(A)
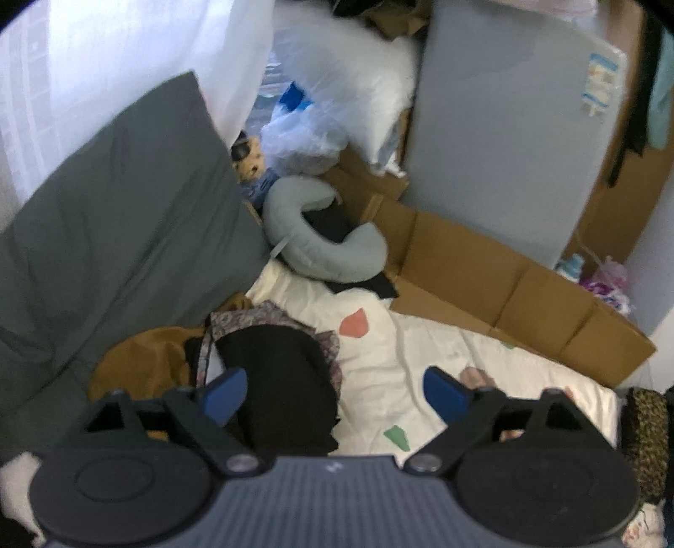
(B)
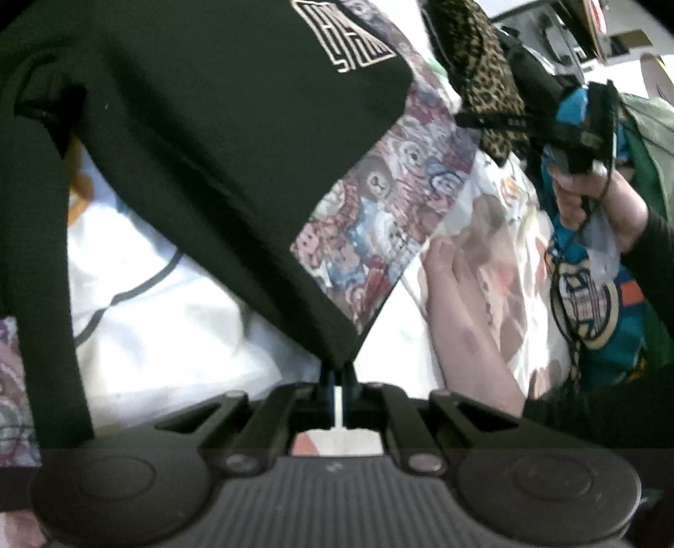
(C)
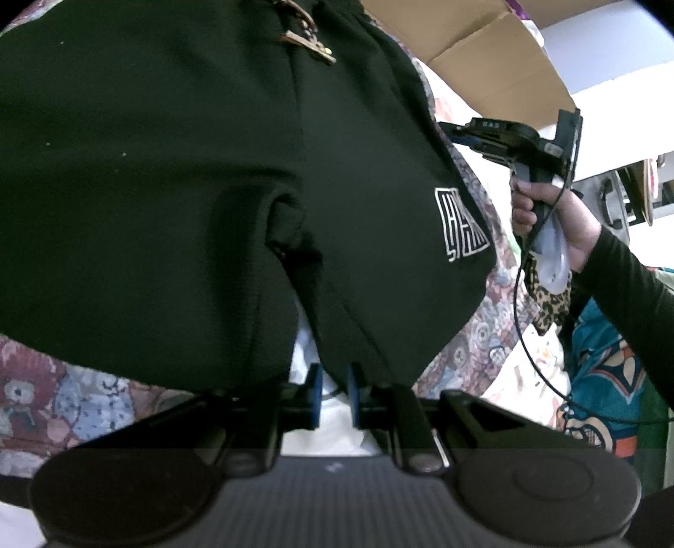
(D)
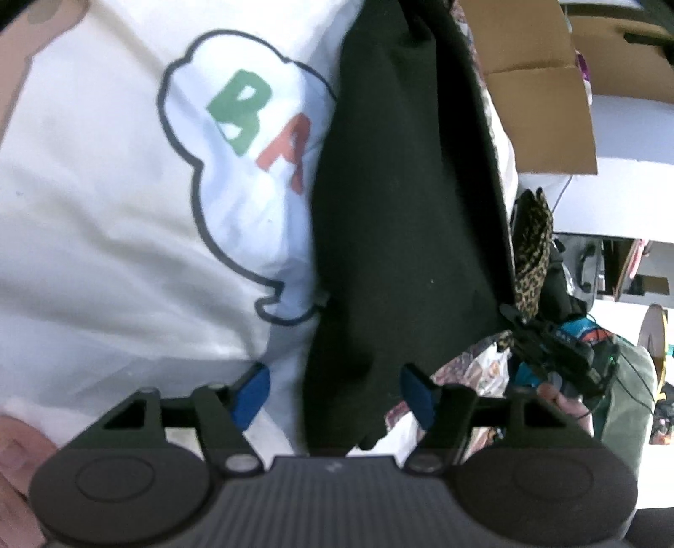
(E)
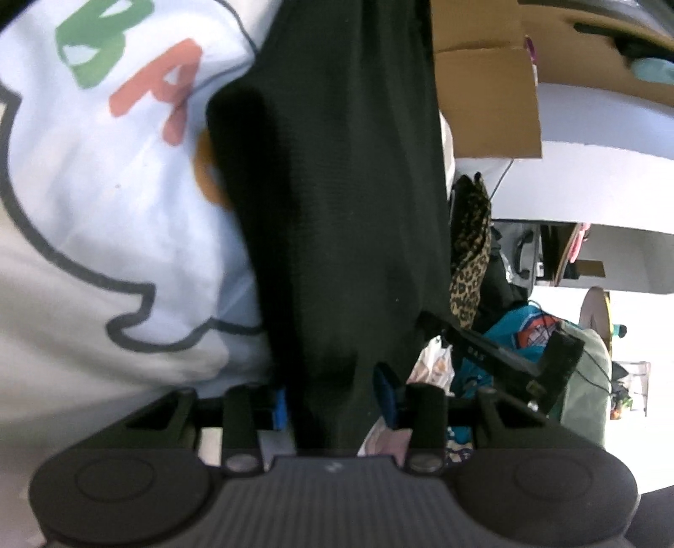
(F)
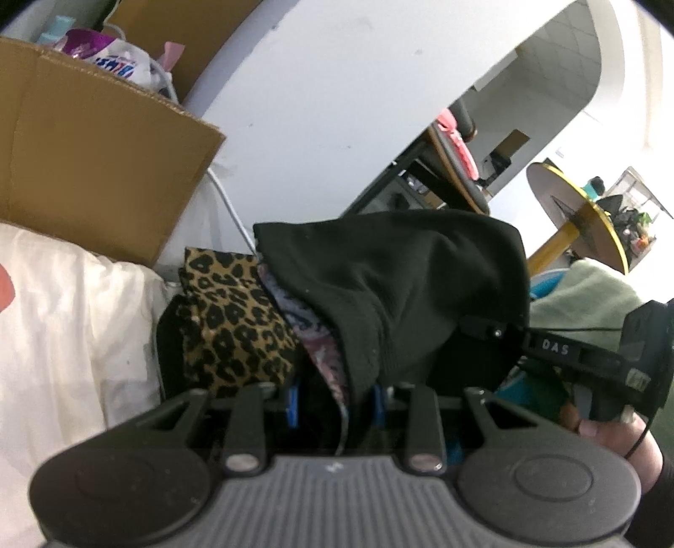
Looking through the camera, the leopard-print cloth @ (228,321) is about 29.3 centimeters away.
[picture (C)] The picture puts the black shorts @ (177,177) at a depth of 13.6 centimeters.
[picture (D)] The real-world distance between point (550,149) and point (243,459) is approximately 71.0 centimeters.
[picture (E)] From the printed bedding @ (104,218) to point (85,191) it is 1.0 centimeters.
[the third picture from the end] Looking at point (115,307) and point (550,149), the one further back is point (550,149).
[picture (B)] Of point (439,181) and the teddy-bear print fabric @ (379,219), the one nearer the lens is the teddy-bear print fabric @ (379,219).
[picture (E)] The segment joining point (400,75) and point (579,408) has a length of 66.4 centimeters.
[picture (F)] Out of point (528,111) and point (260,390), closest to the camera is point (260,390).
